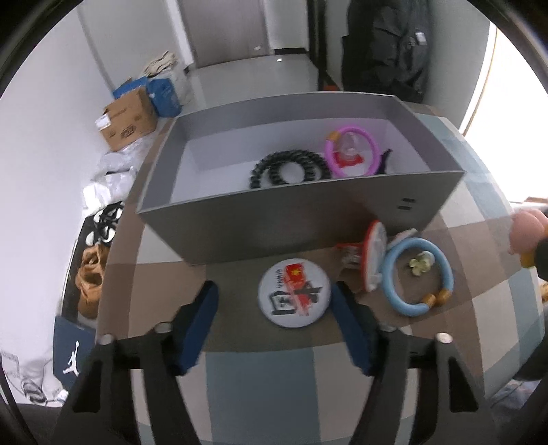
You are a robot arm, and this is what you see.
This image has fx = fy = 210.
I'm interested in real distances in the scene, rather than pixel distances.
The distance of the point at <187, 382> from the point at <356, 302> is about 10.9 centimeters.
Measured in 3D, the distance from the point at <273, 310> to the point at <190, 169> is 12.4 centimeters.
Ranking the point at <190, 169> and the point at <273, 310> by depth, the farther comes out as the point at <190, 169>.
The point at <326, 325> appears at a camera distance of 10.8 centimeters.
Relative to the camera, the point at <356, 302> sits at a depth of 9.0 centimeters.
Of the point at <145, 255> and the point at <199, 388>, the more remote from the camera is the point at <145, 255>.
